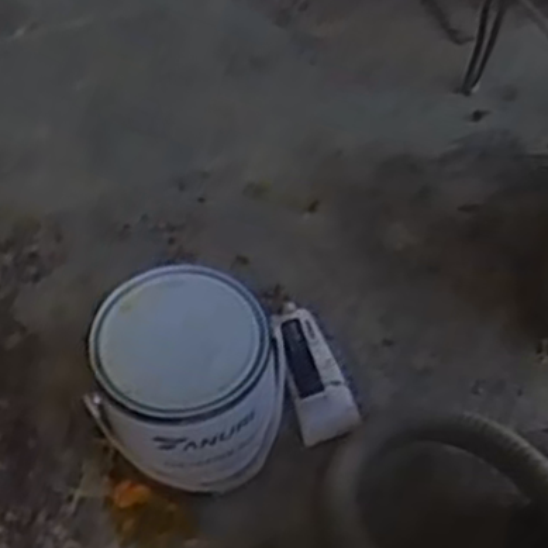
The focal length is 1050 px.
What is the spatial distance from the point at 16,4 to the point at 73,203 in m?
0.34

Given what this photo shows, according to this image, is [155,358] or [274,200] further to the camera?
[274,200]

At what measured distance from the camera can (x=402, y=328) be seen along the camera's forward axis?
41.14 inches

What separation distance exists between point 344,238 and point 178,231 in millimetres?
177

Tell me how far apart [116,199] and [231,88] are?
197 millimetres

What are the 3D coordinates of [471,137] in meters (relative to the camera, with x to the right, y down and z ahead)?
(0.223, -0.155, 1.181)

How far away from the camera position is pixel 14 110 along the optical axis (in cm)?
124.2

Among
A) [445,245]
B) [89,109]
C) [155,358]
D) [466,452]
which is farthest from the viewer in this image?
[89,109]

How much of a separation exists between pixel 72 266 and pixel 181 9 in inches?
15.69

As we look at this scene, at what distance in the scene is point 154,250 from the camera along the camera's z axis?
110.8cm

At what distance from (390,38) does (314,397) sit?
0.51 meters

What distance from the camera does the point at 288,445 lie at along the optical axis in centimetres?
97.2

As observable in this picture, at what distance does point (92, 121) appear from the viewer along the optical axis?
1.23 metres

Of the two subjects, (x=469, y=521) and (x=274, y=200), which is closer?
(x=469, y=521)

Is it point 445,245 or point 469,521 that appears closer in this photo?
point 469,521

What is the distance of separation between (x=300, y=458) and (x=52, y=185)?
43.3 centimetres

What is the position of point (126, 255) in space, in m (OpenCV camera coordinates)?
(-0.153, -0.019, 1.104)

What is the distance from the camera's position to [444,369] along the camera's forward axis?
1014mm

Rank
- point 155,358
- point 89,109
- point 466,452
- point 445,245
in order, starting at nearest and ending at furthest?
point 155,358 → point 466,452 → point 445,245 → point 89,109

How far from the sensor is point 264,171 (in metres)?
1.14

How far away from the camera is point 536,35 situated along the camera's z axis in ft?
4.04

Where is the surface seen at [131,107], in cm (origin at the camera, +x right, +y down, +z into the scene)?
(-16.6, -19.4, 124.1)

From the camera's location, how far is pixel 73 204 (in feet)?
3.80
